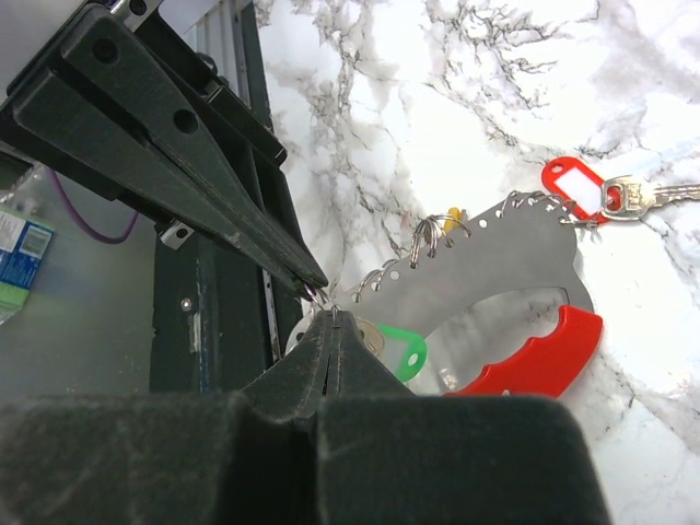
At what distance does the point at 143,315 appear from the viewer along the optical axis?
40.4 cm

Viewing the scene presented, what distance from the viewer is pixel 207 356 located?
1.101 ft

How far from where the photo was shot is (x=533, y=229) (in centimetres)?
18.8

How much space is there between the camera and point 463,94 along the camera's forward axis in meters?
0.300

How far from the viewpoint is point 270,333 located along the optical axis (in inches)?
12.56

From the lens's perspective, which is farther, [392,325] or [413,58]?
[413,58]

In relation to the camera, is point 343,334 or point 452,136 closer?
point 343,334

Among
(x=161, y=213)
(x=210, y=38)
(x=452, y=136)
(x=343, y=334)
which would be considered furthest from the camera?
(x=210, y=38)

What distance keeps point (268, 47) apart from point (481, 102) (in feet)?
0.983

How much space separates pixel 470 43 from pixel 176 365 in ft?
1.113

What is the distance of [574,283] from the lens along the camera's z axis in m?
0.203

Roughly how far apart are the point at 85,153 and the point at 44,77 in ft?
0.086

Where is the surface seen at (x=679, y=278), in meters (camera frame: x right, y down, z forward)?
(0.146, 0.006, 0.189)

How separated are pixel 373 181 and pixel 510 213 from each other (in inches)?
5.67

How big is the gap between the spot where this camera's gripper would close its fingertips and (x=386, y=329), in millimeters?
28

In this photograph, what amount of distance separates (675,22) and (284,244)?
251mm

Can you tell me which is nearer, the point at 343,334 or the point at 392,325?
the point at 343,334

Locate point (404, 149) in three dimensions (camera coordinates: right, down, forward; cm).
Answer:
(3.7, -8.3, 30.9)

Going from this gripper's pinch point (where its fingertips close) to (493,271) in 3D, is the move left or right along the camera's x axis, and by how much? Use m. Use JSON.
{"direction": "right", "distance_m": 0.067}

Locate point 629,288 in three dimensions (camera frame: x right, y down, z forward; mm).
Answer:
(129, 11, 198)

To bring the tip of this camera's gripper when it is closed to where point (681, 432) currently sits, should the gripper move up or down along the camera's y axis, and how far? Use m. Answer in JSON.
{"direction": "down", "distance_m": 0.047}

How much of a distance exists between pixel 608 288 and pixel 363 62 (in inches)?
11.00

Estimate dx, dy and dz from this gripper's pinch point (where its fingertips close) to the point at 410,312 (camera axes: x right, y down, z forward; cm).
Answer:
(3.0, 0.0, 2.6)

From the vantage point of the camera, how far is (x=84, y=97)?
0.496 feet

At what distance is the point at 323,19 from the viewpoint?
44.3 centimetres

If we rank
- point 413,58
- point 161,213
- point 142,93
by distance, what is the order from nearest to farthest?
1. point 142,93
2. point 161,213
3. point 413,58

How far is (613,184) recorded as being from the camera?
0.722 feet
